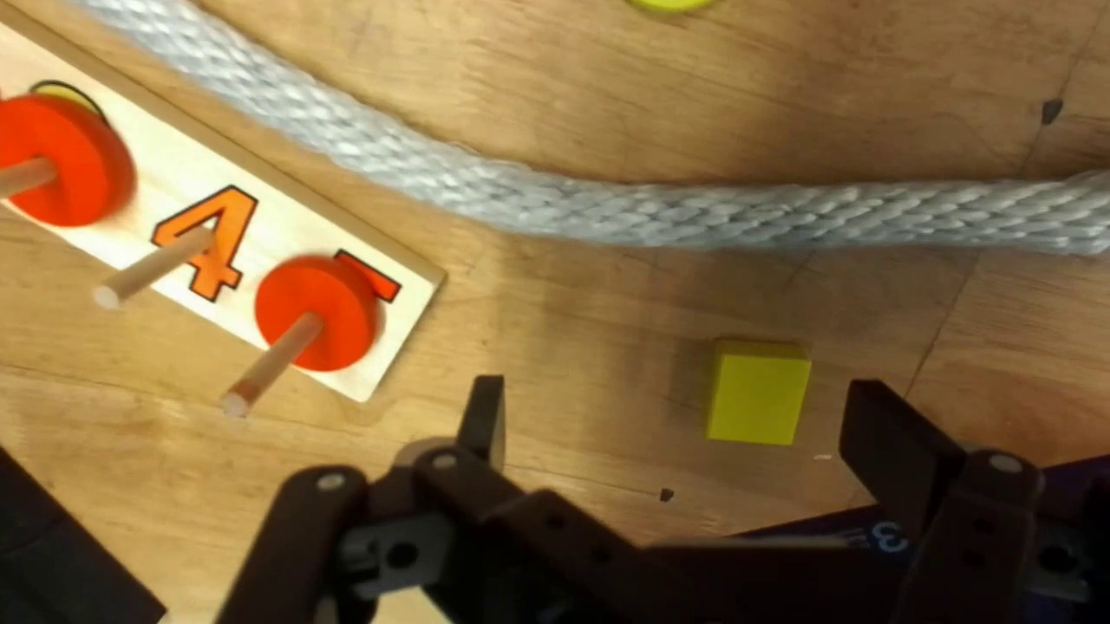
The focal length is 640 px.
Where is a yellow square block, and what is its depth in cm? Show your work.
Pixel: (759, 394)
Edges: (753, 443), (764, 340)
Size in the image = √((764 - 753)² + (443 - 340)²) = 104 px
Real size ≈ 3.4 cm
Distance from the camera = focal length × real size / size in the image = 640 × 3.4 / 104 = 20.9 cm
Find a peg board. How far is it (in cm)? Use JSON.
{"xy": [404, 303], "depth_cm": 19.2}
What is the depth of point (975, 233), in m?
0.163
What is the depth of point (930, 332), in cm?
19.3
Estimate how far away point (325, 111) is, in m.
0.167
